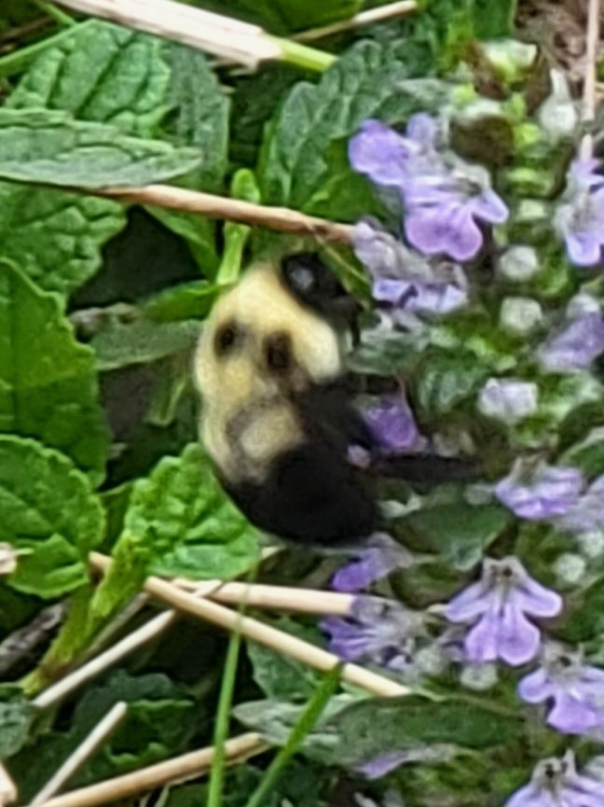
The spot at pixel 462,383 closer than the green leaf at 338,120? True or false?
true
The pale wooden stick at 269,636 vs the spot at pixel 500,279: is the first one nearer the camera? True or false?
false
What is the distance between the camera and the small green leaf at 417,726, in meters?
0.203 m
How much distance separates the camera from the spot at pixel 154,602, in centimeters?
23.0 cm
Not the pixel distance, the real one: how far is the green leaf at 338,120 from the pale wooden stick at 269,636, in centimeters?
3.6 cm
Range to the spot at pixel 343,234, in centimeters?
22.5 cm
